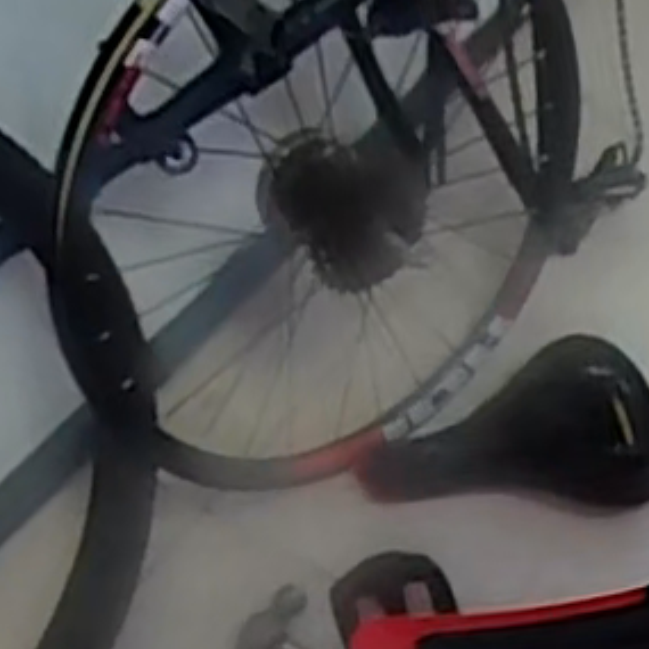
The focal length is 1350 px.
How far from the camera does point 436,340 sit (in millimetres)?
1092

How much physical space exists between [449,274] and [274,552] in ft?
0.843

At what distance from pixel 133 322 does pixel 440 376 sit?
10.62 inches

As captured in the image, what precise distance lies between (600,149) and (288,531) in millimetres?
480

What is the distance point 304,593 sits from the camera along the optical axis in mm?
1045

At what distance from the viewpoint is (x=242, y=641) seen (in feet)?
3.300

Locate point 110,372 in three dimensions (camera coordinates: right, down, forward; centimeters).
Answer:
(-15.2, 3.6, 99.0)

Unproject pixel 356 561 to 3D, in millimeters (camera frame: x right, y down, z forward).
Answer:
(25, 187, 1057)

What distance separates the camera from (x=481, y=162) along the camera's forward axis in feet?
3.417

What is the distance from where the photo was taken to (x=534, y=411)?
1.064 meters

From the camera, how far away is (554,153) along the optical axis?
43.92 inches

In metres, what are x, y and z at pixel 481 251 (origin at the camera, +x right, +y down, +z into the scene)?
(0.127, -0.058, 1.091)

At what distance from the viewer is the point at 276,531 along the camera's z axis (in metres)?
1.045

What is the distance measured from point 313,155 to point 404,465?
0.261 metres

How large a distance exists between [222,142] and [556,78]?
1.029 feet

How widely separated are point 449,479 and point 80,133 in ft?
1.355

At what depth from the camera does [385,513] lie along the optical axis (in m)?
1.066

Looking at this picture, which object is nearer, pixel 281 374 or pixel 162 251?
pixel 162 251

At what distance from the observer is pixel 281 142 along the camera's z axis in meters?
0.932
